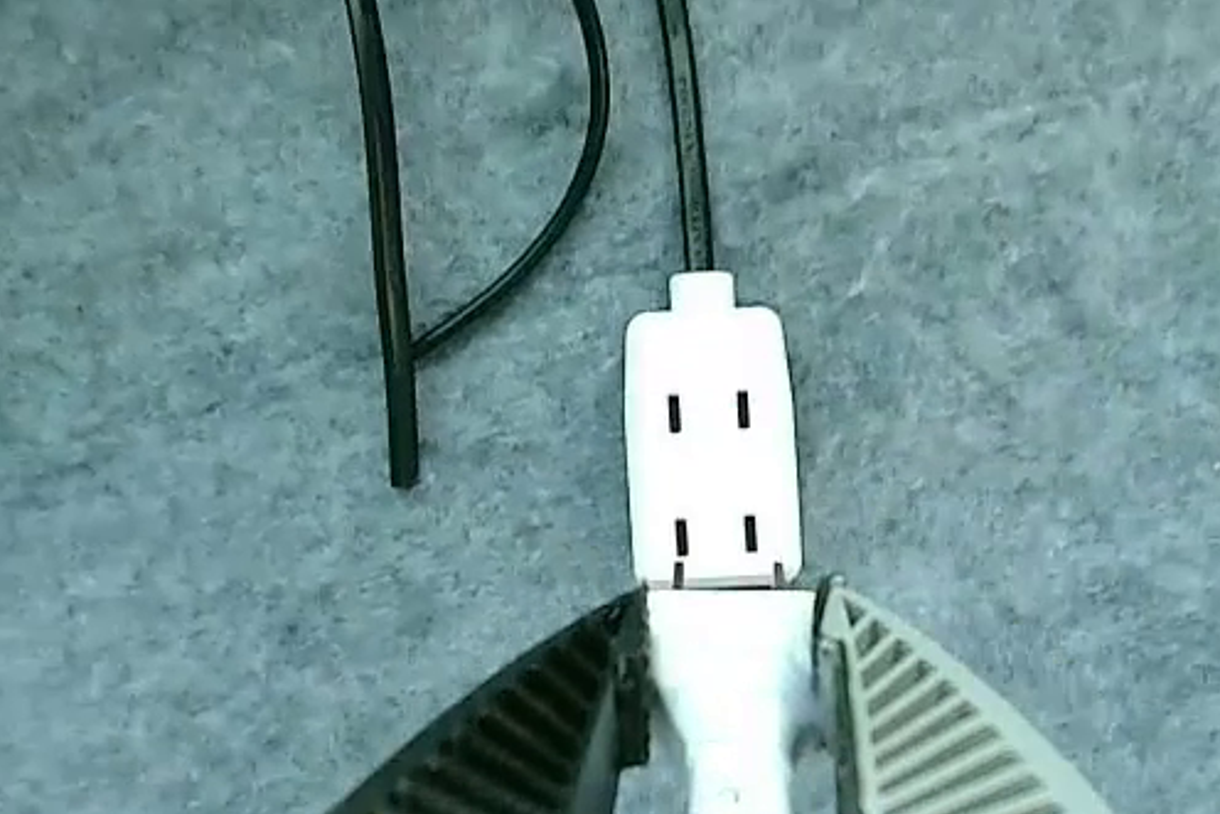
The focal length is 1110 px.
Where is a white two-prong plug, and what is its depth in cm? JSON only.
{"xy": [731, 738], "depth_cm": 12.2}
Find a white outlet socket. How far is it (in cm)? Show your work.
Position in the image: (716, 438)
Endpoints: (626, 433), (796, 424)
Apparent size = sqrt((796 - 626)^2 + (433 - 424)^2) = 170 px
Physical size: about 2.9 cm
Distance from the camera = focal length * physical size / apparent size = 1110 * 2.9 / 170 = 18.9 cm
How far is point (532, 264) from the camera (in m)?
0.205
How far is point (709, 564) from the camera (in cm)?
19.1
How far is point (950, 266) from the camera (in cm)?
20.9
